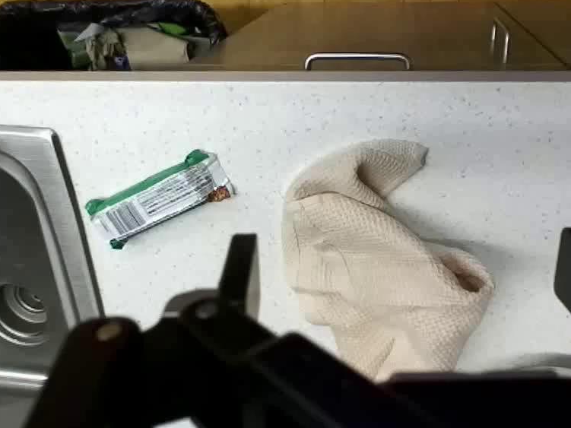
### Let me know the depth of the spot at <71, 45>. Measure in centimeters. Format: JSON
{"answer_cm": 90.9}

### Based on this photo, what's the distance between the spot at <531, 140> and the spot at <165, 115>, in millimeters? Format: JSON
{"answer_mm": 297}

